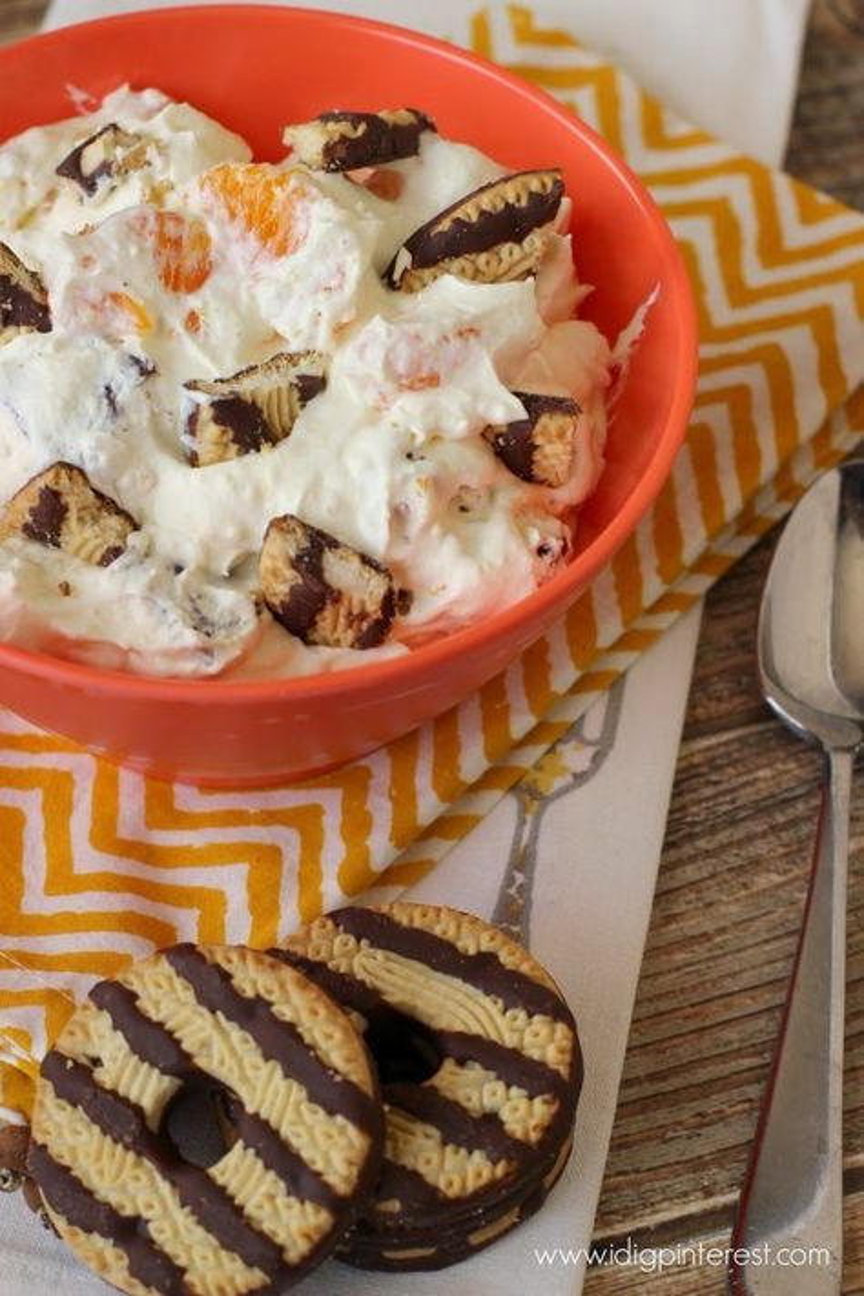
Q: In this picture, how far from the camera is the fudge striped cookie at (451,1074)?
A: 41.4 cm from the camera.
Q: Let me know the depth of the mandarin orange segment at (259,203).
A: Looks like 45.4 cm.
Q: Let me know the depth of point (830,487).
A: Around 52.0 cm.
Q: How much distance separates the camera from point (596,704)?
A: Close to 49.6 cm.
